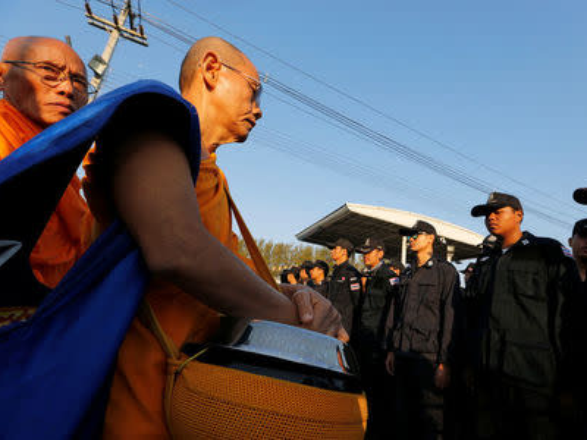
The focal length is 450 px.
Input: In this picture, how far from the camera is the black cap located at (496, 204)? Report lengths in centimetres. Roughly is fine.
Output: The black cap located at (496, 204) sits about 230 cm away.
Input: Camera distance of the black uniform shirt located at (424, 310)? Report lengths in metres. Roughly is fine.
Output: It's roughly 2.49 m from the lens.
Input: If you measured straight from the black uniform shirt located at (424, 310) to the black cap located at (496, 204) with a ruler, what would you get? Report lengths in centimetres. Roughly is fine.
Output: That's roughly 70 cm.
